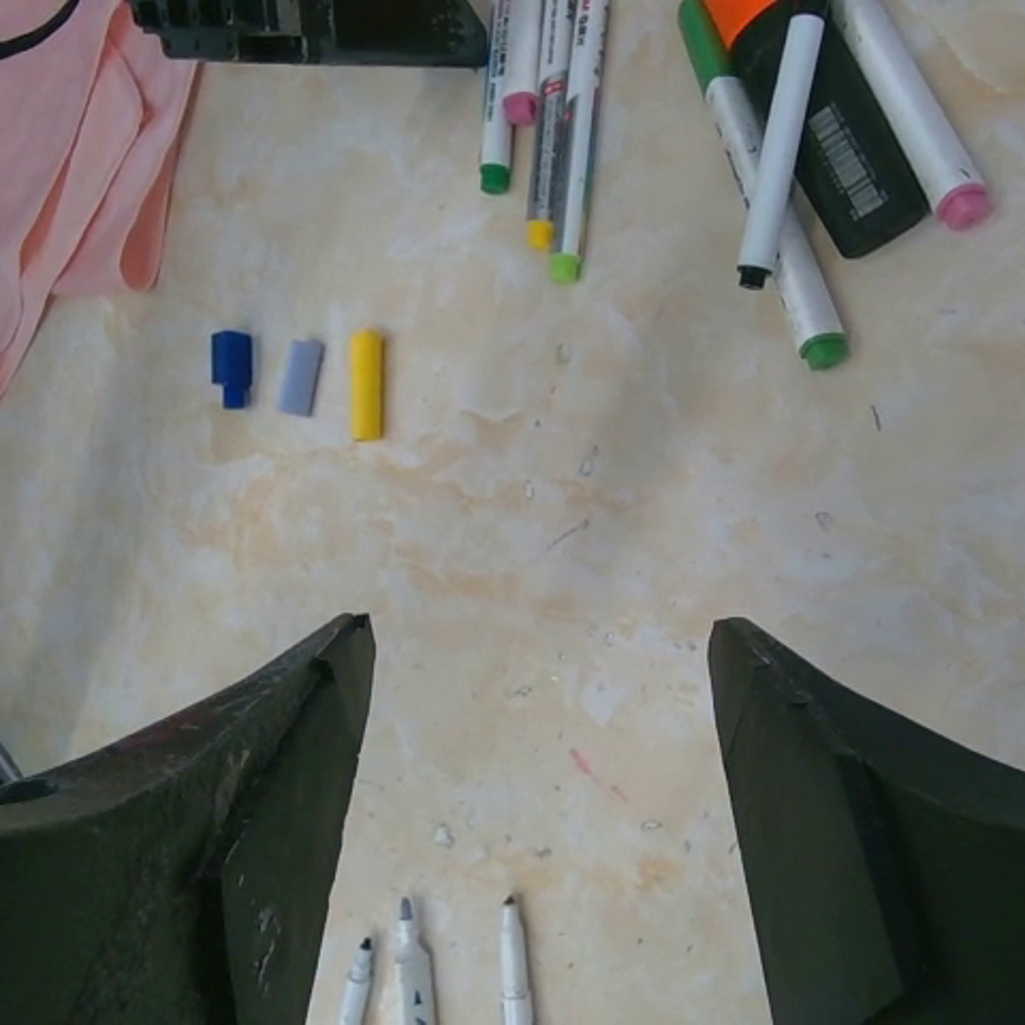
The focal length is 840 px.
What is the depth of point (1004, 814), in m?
0.064
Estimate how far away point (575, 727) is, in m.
0.276
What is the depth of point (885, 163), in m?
0.219
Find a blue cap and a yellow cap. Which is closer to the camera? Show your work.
Blue cap: at (231, 347), depth ≈ 36.2 cm
Yellow cap: at (368, 351), depth ≈ 32.0 cm
Compare the depths: 32.0 < 36.2
Closer: yellow cap
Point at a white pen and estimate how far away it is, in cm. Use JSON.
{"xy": [515, 994], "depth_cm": 27.6}
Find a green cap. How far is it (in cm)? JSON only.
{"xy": [710, 62], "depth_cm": 24.8}
